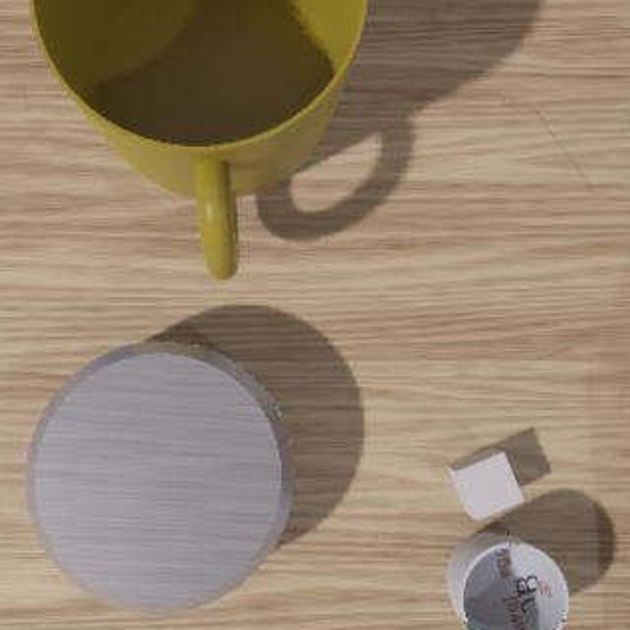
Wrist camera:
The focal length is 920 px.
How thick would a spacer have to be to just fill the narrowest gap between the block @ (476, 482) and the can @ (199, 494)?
5 centimeters
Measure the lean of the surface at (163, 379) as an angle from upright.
90 deg
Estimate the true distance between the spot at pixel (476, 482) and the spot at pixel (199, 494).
9 centimeters
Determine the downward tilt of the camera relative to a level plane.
86 deg
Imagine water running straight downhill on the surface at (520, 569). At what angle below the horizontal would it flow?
1 deg
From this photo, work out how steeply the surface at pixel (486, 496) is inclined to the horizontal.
0 deg
